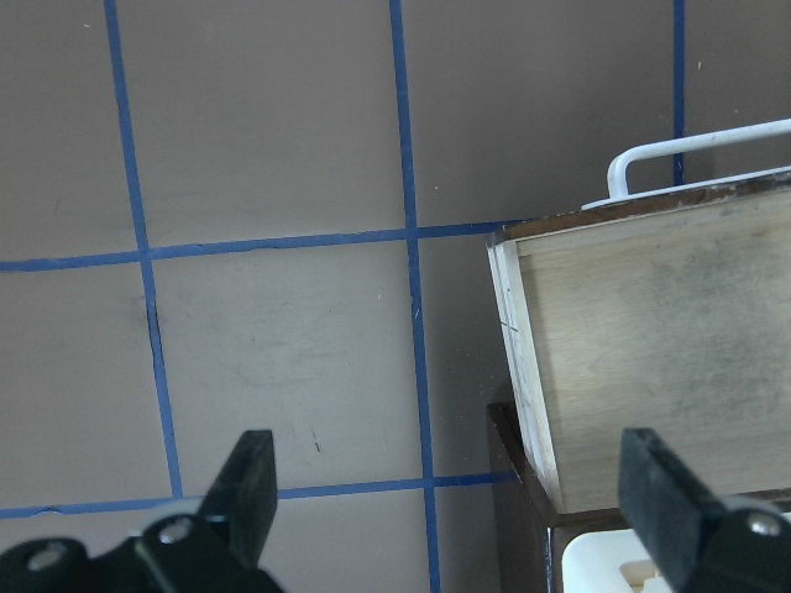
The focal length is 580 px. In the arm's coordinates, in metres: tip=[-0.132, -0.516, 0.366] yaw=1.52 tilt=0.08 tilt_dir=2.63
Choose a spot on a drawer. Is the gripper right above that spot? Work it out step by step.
Drawer: pixel (654, 345)
Where the gripper would land: (414, 282)
Error right in the image ≈ 0.167 m
Error up in the image ≈ -0.035 m
Image right, in the arm's axes = (cos(yaw), sin(yaw)) = (cos(1.52), sin(1.52)) = (0.051, 0.999)
Image up, in the arm's axes = (-sin(yaw), cos(yaw)) = (-0.999, 0.051)
Move = error right × image right + error up × image up = 0.167 × (0.051, 0.999) + (-0.035) × (-0.999, 0.051) = (0.043, 0.165) m
New position = tip + move = (-0.132, -0.516) + (0.043, 0.165) = (-0.089, -0.351) m
Length of the move = √(0.043² + 0.165²) = 0.171 m
Lined up (within 0.02 m)? 0.171 ≥ 0.02, so no
